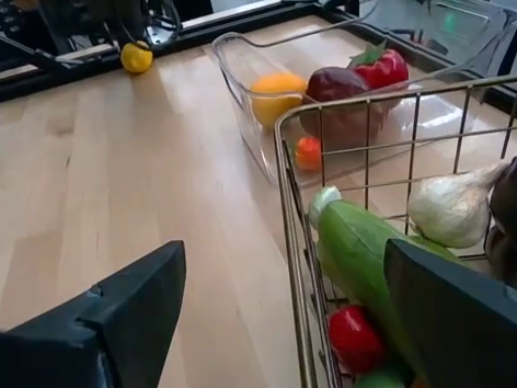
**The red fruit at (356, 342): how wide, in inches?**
about 0.9 inches

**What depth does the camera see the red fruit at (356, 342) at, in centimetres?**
about 17.8 centimetres

